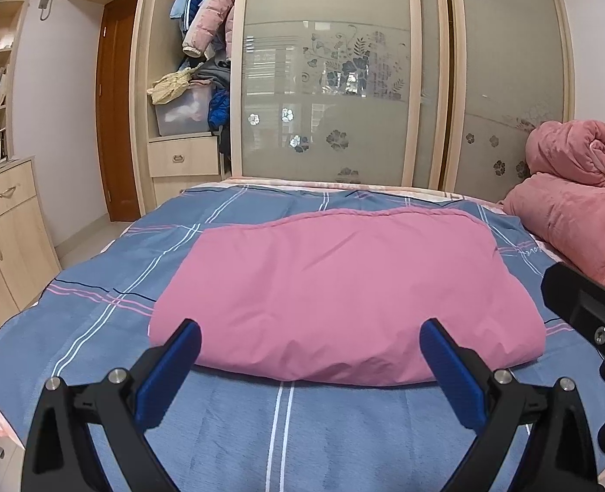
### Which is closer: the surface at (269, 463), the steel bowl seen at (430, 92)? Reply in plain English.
I'd need a view that shows the steel bowl, and this one doesn't.

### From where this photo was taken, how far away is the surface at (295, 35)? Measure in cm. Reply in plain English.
Looking through the camera, the surface at (295, 35) is about 84.0 cm away.

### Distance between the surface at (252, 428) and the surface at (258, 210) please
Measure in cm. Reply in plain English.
The surface at (252, 428) and the surface at (258, 210) sit about 62.3 cm from each other.

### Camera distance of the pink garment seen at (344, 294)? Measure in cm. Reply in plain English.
The pink garment seen at (344, 294) lies at roughly 28.9 cm from the camera.

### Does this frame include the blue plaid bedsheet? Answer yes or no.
yes

